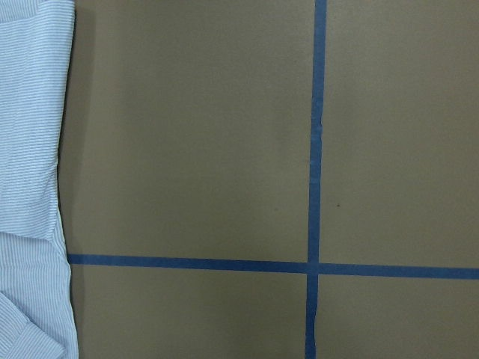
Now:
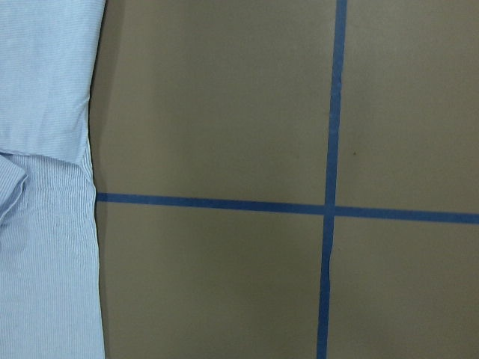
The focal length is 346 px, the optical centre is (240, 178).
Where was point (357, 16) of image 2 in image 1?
[337, 51]
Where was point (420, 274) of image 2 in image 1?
[413, 334]
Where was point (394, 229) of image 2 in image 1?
[383, 286]
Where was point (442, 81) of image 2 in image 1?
[431, 124]
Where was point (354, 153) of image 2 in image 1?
[338, 205]
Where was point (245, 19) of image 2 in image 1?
[211, 54]
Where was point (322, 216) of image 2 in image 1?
[305, 275]
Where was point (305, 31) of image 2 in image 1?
[280, 69]
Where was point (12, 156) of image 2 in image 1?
out of view
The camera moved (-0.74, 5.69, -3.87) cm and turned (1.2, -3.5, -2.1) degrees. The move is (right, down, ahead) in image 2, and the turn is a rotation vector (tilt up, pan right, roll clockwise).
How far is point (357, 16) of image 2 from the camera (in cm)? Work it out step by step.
In image 1: (337, 51)
Lens distortion: small
Corrected for the turn = (337, 51) rotated by (-1.2, 3.5, 2.1) degrees = (364, 61)
Disparity in y = 61 − 16 = 45 px
Pixels from centre = 61 − 178 = -117 px
Depth = (focal length × move down − pixels from centre × move ahead) ÷ disparity = (346 × 5.69 − (-117) × (-3.87)) ÷ 45 = (1968.74 − 452.79) ÷ 45 = 1515.95 ÷ 45 = 33.7 cm
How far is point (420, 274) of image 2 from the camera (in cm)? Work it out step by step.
In image 1: (413, 334)
Lens distortion: small
Corrected for the turn = (413, 334) rotated by (-1.2, 3.5, 2.1) degrees = (436, 355)
Disparity in y = 355 − 274 = 81 px
Pixels from centre = 355 − 178 = 177 px
Depth = (focal length × move down − pixels from centre × move ahead) ÷ disparity = (346 × 5.69 − 177 × (-3.87)) ÷ 81 = (1968.74 − (-684.99)) ÷ 81 = 2653.73 ÷ 81 = 32.8 cm
